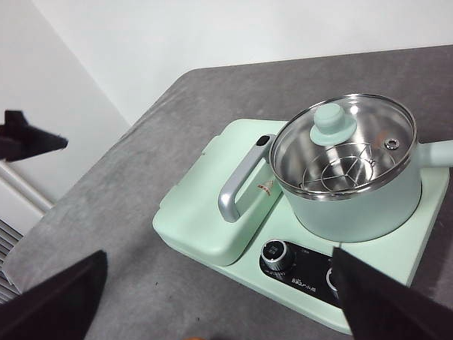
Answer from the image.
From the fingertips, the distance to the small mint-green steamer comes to 27.7 cm.
